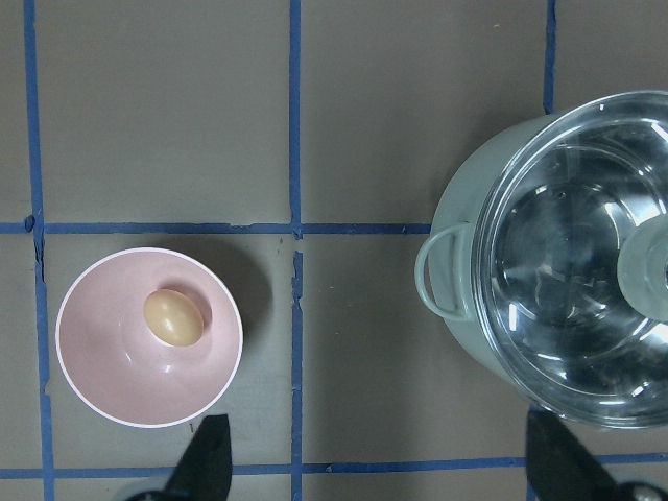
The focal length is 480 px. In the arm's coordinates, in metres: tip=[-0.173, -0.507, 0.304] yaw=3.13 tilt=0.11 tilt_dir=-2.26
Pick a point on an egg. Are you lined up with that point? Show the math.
Egg: pixel (172, 317)
Going straight down, the gripper lands at: (331, 302)
Offset right in the picture: about -0.141 m
Offset up in the picture: about -0.005 m
Picture right, in the arm's axes = (cos(yaw), sin(yaw)) = (cos(3.13), sin(3.13)) = (-1.000, 0.012)
Picture up, in the arm's axes = (-sin(yaw), cos(yaw)) = (-0.012, -1.000)
Move = offset right * picture right + offset up * picture up = -0.141 * (-1.000, 0.012) + (-0.005) * (-0.012, -1.000) = (0.141, 0.003) m
New position = tip + move = (-0.173, -0.507) + (0.141, 0.003) = (-0.032, -0.504) m
Distance to move = sqrt(0.141^2 + 0.003^2) = 0.141 m
Lined up (within 0.02 m)? 0.141 >= 0.02, so no
